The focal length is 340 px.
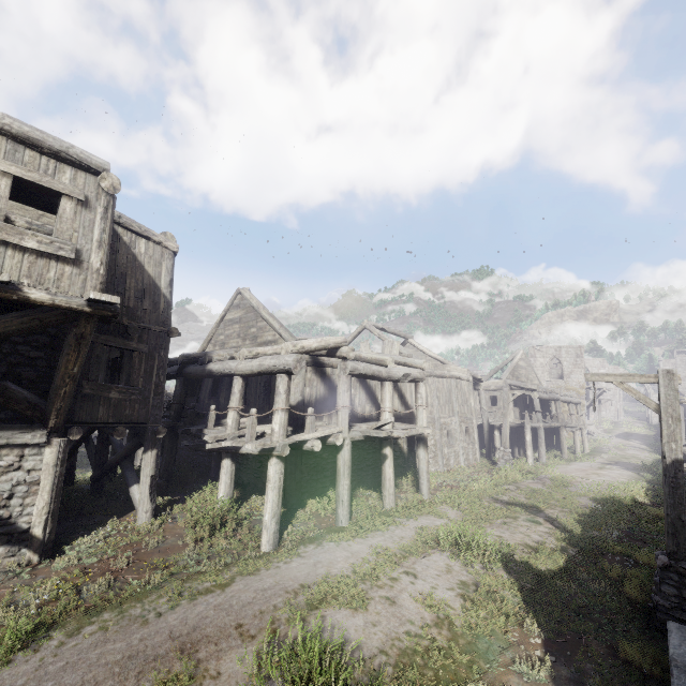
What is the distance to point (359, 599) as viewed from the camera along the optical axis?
6148mm

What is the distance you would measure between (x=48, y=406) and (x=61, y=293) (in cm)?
287

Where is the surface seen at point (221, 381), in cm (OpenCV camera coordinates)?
(-559, 175, 1575)

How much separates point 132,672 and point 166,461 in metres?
9.34

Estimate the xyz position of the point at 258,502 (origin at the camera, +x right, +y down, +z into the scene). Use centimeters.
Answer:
(-278, 526, 1133)

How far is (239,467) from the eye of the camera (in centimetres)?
1387

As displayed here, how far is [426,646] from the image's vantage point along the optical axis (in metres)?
5.30

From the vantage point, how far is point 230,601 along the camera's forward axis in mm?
6066

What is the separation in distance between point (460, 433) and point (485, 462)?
318 centimetres

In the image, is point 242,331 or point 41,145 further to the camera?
point 242,331

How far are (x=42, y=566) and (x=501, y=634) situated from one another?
9.20m

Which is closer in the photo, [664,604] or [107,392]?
[664,604]

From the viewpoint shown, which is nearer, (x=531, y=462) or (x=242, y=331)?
(x=242, y=331)

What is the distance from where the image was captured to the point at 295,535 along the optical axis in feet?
29.6

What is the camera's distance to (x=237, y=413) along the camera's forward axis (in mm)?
10797

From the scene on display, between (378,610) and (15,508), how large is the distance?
25.7ft

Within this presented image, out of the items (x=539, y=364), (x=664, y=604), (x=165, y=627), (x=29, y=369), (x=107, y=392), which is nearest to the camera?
(x=165, y=627)

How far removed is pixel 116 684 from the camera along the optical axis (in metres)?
4.46

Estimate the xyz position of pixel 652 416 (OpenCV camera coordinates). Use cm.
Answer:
(4919, 1168, 5456)

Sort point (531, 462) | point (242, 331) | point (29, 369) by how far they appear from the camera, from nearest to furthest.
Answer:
point (29, 369)
point (242, 331)
point (531, 462)

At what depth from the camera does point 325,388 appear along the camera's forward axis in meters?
13.3

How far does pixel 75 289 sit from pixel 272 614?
6.96 meters

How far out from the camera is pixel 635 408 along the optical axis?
71.9 metres
